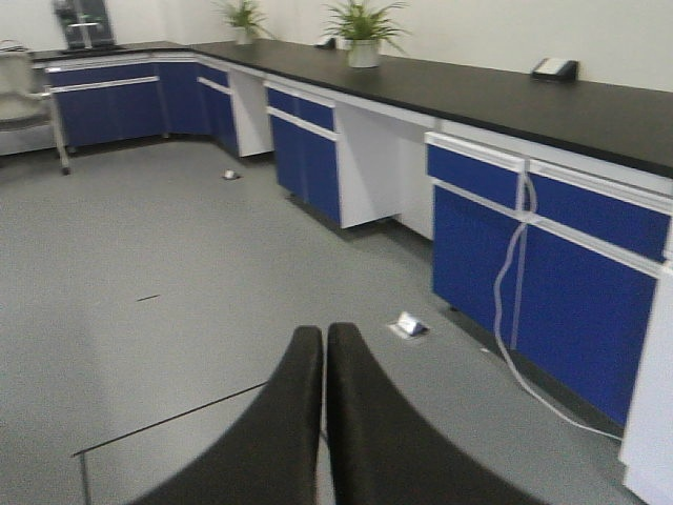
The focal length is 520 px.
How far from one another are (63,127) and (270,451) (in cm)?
436.2

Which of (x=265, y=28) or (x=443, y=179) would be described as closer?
(x=443, y=179)

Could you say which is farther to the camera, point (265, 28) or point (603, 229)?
point (265, 28)

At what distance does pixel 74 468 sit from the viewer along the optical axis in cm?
134.2

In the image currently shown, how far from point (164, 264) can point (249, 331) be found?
700mm

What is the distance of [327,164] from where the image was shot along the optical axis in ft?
7.720

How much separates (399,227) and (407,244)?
178 mm

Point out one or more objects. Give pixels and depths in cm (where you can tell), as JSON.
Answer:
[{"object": "white cable", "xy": [500, 281]}, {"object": "black countertop", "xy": [505, 100], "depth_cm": 157.2}]

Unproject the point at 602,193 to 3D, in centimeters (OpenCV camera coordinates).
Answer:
(60.9, -7.6, 114.8)

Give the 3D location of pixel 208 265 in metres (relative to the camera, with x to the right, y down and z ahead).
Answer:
(-0.522, 0.170, 2.303)

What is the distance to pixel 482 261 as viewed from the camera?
159.2 cm

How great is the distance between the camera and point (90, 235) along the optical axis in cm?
266.0

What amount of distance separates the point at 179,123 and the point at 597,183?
3618mm

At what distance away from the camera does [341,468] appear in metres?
0.079

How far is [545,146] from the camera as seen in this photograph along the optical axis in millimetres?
1233

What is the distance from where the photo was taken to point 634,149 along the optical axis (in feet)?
3.552

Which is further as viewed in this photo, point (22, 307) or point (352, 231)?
point (352, 231)

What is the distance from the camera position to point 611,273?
1.200m
